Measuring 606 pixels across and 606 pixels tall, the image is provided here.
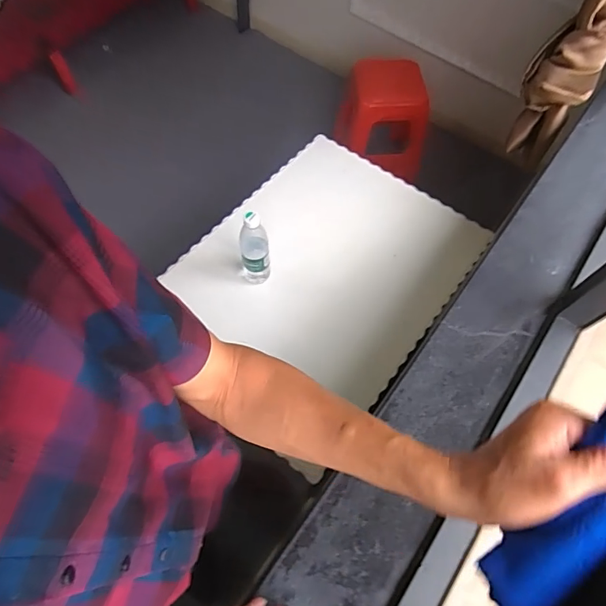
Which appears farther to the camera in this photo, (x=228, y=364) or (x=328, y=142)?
(x=328, y=142)

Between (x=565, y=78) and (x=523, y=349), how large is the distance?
61.2 centimetres

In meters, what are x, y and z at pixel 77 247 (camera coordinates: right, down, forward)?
(-0.135, -0.033, 0.257)

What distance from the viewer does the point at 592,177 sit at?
2.774 feet

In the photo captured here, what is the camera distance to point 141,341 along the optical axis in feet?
0.994

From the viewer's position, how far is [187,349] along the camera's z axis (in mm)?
356

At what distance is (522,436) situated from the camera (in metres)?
0.278

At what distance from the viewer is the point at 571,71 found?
88.2 centimetres

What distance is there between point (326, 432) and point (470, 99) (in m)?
1.984

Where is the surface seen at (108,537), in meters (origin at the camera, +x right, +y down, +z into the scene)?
(-0.146, 0.176, 0.324)

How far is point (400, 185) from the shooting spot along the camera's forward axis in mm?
1199

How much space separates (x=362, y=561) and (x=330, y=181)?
949mm

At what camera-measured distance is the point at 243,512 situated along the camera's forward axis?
4.248 ft

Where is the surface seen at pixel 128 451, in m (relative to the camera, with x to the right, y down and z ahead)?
(-0.132, 0.112, 0.327)

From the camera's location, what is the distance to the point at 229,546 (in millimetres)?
1236

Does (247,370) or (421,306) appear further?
(421,306)

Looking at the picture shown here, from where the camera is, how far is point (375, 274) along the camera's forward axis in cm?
116.1

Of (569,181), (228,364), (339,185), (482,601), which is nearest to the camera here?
(228,364)

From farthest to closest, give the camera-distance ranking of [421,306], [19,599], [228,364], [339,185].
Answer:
[339,185]
[421,306]
[228,364]
[19,599]

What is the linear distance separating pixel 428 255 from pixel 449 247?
0.183 ft

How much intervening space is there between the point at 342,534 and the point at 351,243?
2.553 ft

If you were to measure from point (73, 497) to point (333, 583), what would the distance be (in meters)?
0.389

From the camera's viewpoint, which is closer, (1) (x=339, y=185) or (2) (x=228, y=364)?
(2) (x=228, y=364)
